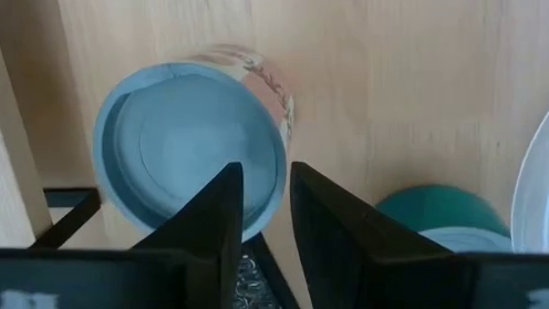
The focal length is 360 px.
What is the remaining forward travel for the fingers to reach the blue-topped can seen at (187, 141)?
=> 11 mm
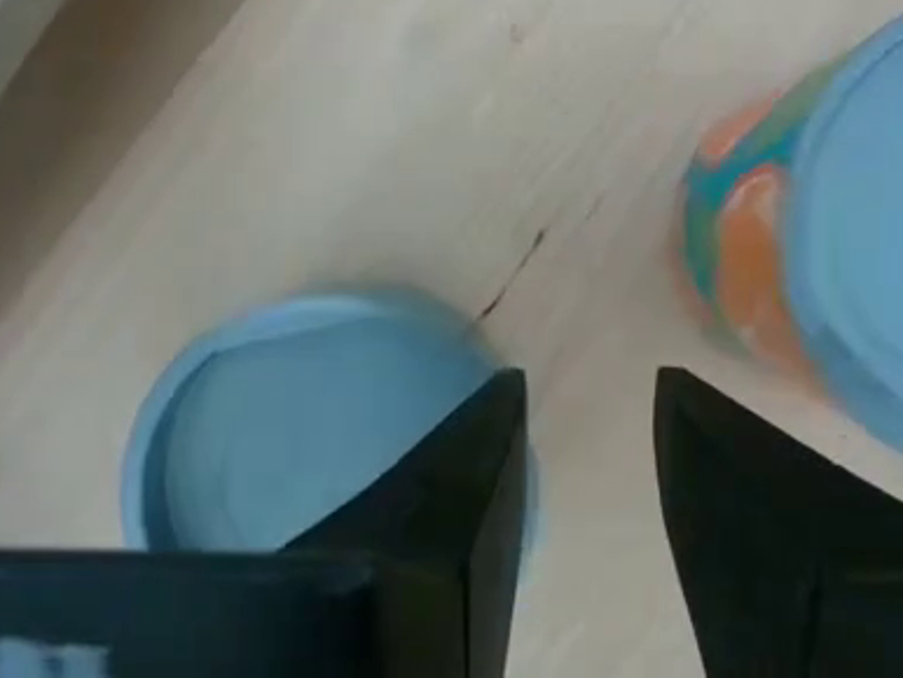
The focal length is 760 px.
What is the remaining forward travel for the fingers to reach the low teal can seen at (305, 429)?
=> 19 mm
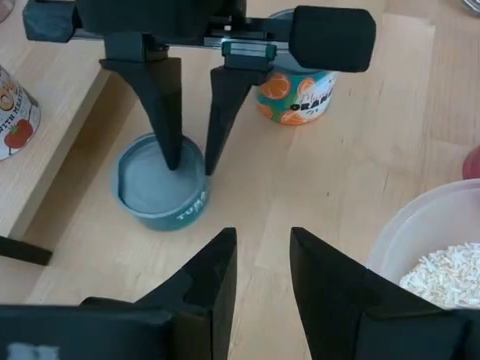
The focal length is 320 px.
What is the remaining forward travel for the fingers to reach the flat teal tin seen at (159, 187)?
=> 107 mm
